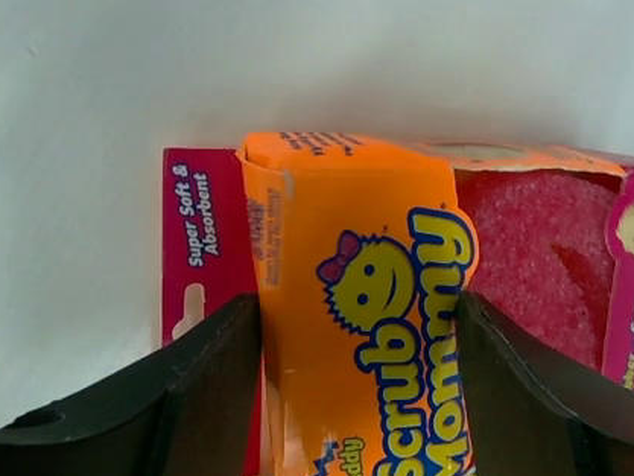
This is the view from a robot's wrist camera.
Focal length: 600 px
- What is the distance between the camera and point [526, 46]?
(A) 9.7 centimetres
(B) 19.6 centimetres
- (B) 19.6 centimetres
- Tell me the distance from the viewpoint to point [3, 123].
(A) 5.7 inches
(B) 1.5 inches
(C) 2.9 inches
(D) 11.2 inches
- (A) 5.7 inches
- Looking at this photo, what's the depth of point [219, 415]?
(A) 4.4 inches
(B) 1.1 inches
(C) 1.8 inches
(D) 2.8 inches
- (A) 4.4 inches
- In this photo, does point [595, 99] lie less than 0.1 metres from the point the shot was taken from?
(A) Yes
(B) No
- (B) No
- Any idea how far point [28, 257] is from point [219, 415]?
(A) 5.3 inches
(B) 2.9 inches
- (B) 2.9 inches
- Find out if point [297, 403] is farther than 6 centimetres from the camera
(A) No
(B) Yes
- (B) Yes
